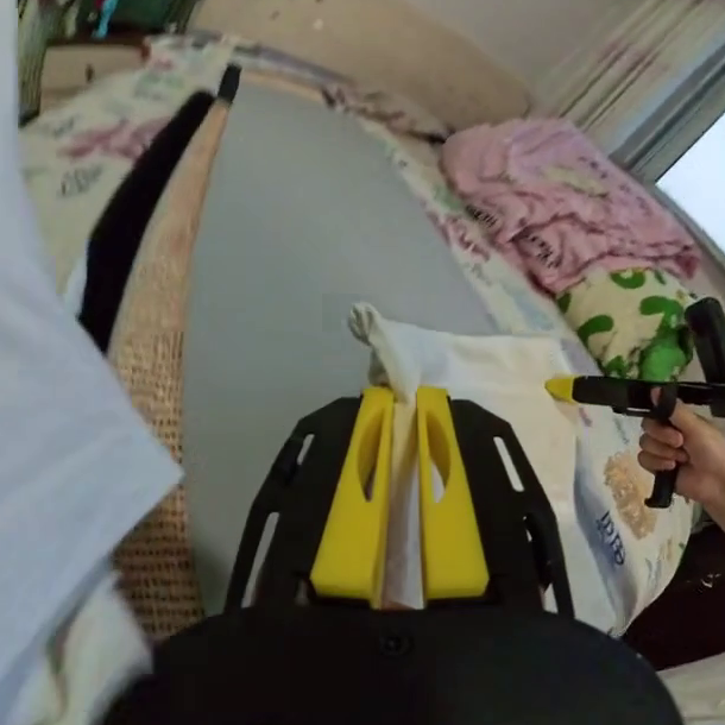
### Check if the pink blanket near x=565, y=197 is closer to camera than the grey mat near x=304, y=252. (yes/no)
no

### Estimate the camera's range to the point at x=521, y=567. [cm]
5.7 cm

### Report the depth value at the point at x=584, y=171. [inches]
42.3 in

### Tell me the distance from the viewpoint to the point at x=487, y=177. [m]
1.131 m

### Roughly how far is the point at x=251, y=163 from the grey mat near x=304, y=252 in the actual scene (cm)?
28.5 cm

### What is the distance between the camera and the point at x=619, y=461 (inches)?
24.3 in

